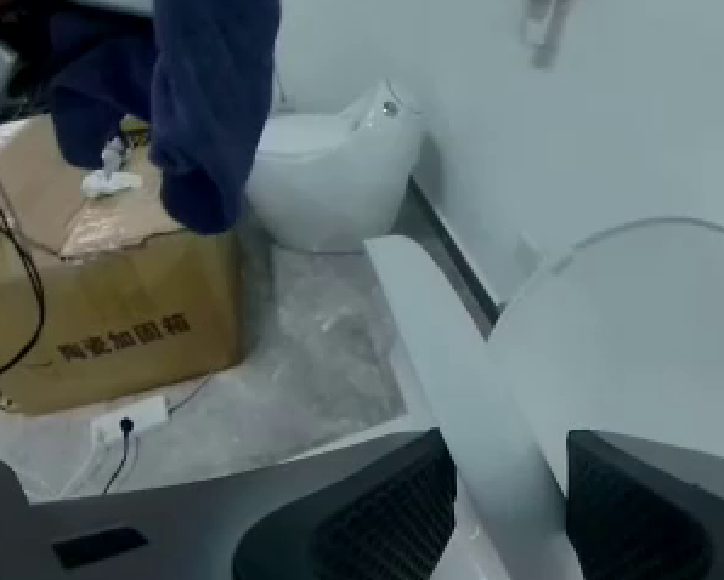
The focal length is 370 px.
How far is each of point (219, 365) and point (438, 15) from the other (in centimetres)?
140.9

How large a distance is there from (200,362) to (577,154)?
109.3 centimetres

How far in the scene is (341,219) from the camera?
1.337 m

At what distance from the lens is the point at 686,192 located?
392mm

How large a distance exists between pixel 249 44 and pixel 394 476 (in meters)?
0.168

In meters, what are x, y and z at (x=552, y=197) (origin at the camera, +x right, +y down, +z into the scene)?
(0.421, -0.212, 0.736)

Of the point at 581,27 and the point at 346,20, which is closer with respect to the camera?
the point at 581,27

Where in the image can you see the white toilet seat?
(472, 404)

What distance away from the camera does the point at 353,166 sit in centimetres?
118.2

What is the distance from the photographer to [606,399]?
0.280 metres

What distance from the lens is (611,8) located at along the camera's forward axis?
1.456 feet

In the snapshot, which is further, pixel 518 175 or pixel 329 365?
pixel 329 365

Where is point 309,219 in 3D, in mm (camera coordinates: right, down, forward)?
(-189, -244, 1345)

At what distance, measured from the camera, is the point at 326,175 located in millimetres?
1201

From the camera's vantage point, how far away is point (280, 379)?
1095mm

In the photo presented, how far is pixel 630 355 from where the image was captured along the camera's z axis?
0.252m

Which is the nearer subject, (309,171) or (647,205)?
(647,205)

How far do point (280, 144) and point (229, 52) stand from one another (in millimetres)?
1145
